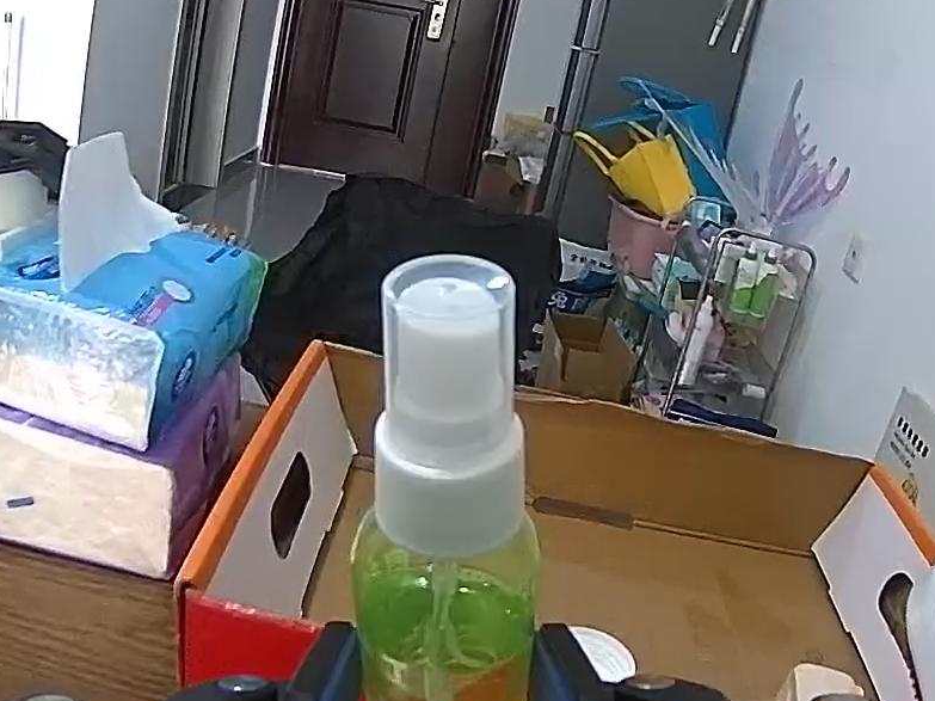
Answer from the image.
Q: For someone being photographed and looking back at this camera, is the red cardboard box @ x=736, y=558 on their right or left?
A: Left.
Q: Suppose a robot must pull the red cardboard box @ x=736, y=558, not push it, so it lines up with the image centre. Which side of the red cardboard box @ x=736, y=558 should the gripper hold, right or left?
A: Left.
